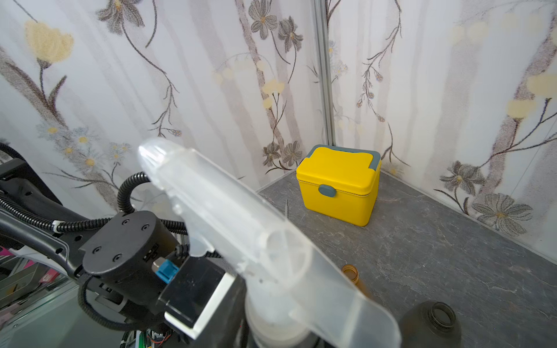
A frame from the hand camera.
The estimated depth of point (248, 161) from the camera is 783 millimetres.
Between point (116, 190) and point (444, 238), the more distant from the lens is point (116, 190).
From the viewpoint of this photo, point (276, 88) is 719 millimetres away.
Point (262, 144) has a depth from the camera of 781 millimetres.
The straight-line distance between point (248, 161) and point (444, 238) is 641 millimetres.
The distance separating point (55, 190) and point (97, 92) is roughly 283 millimetres.
